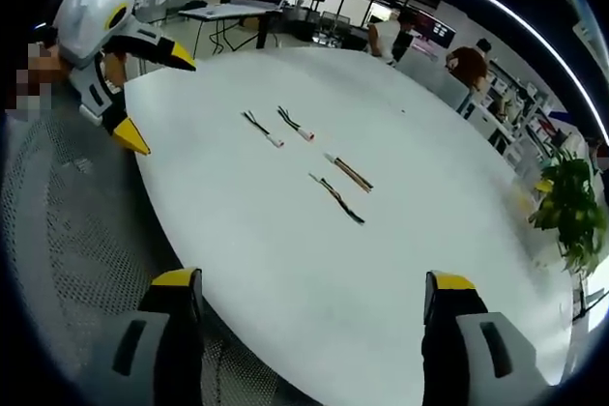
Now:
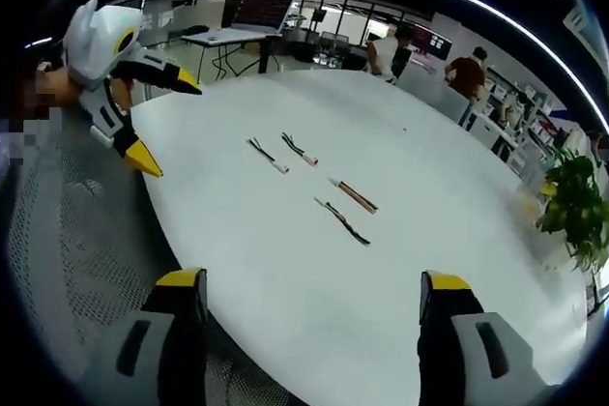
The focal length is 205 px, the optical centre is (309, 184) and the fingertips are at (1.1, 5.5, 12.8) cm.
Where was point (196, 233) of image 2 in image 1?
[188, 209]
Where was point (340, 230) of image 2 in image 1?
[335, 208]
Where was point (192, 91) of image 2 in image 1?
[186, 67]
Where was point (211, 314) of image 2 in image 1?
[205, 301]
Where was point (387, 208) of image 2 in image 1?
[383, 189]
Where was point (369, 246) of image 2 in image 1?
[364, 226]
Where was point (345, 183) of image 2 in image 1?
[341, 159]
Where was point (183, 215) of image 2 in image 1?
[174, 190]
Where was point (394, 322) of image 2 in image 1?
[390, 308]
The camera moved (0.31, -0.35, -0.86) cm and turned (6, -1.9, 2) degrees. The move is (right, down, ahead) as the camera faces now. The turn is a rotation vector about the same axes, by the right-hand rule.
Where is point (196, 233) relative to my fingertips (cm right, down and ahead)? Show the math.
Same point in image 1: (188, 209)
Lens distortion: too large to triangulate
Depth: about 19.8 cm
Right of the camera: about -12.5 cm
Down from the camera: about 5.4 cm
Offset = (right, down, depth) - fingertips = (-12.5, 5.4, 19.8) - (1.1, 5.5, 12.8) = (-13.6, -0.1, 7.0) cm
Would the fingertips close on that exact spot? no
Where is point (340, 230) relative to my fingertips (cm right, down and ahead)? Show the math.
Same point in image 1: (335, 208)
Lens distortion: small
Without the rotation = (335, 208) rotated by (-6, 1.9, -2) degrees = (344, 229)
Disparity in x = 344 - 340 = 4 px, too small to triangulate
Depth: about 24.4 cm
Right of the camera: about 3.8 cm
Down from the camera: about 5.6 cm
Offset = (right, down, depth) - fingertips = (3.8, 5.6, 24.4) - (1.1, 5.5, 12.8) = (2.7, 0.1, 11.6) cm
Would the fingertips close on that exact spot? no
